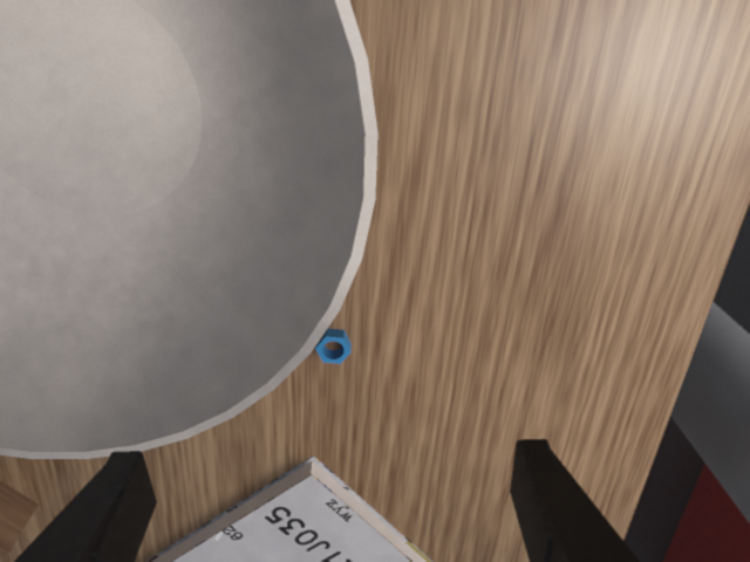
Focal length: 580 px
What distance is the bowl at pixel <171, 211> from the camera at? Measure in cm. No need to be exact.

21

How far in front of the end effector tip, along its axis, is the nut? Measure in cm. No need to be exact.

11

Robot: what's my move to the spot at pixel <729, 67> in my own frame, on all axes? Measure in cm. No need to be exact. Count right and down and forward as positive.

(13, -7, 11)

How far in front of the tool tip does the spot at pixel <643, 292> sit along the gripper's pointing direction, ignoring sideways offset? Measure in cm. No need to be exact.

11

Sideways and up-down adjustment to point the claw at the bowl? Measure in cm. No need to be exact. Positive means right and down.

(-6, -2)

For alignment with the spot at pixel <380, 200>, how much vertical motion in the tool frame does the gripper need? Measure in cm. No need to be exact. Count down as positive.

-2

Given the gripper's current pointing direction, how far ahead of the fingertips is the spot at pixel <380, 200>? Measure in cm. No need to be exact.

11

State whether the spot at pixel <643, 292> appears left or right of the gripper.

right

